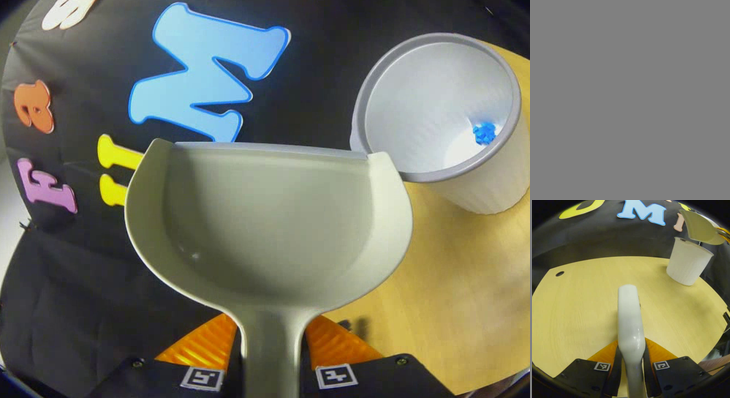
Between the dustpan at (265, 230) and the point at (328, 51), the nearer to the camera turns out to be the dustpan at (265, 230).
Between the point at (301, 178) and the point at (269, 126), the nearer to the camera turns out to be the point at (301, 178).
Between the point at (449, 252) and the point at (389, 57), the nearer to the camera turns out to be the point at (389, 57).
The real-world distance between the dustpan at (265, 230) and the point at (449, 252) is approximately 37.5 cm.
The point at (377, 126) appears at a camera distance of 27.5 cm.
